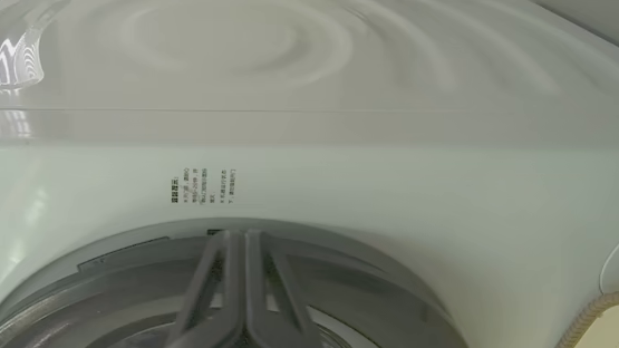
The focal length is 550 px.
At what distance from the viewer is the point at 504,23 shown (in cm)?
72.9

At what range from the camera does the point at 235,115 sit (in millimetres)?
419

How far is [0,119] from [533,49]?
1.780ft

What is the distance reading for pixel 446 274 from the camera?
486 mm

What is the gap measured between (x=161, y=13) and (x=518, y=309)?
483 millimetres

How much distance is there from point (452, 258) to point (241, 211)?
0.611ft

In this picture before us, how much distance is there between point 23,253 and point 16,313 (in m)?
0.046

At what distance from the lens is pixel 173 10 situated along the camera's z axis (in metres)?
0.635

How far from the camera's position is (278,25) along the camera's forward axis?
0.625m

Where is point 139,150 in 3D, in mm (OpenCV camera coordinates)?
(-119, -17, 368)

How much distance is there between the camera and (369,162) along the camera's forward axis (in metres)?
0.410

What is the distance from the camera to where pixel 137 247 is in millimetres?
390

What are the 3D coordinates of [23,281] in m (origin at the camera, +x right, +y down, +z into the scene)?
(-0.227, 0.085, 0.402)

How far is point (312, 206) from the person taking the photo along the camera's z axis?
0.422 metres

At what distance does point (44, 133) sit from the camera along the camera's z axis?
361 millimetres

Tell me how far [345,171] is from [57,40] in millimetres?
316

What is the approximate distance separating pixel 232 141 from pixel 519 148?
212 mm

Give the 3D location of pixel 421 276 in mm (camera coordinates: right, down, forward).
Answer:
(90, 87, 480)
